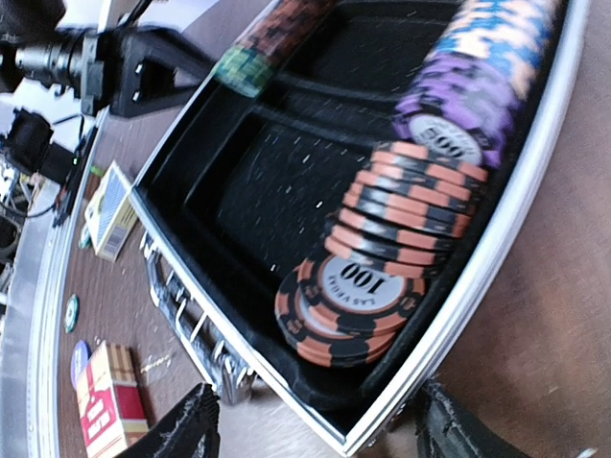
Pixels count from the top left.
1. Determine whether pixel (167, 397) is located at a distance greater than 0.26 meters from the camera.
No
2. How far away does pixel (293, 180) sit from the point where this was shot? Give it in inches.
About 6.2 inches
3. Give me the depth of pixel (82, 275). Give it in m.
About 0.291 meters
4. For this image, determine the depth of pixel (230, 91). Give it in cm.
About 18.1 centimeters
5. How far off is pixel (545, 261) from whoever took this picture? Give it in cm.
About 9.0 centimeters
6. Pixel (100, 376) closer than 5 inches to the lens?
No
